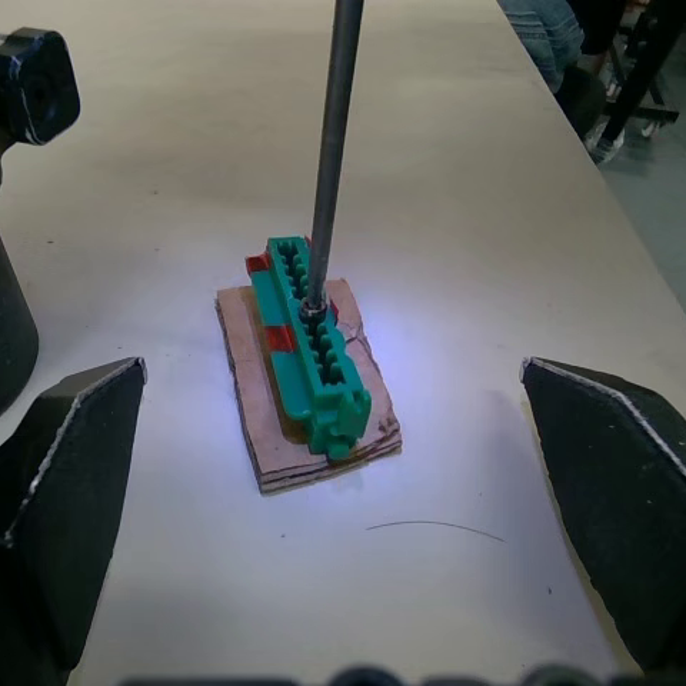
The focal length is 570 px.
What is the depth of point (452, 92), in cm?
21.9
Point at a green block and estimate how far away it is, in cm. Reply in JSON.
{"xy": [325, 396], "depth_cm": 9.2}
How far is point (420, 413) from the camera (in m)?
0.109
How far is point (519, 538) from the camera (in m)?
0.092
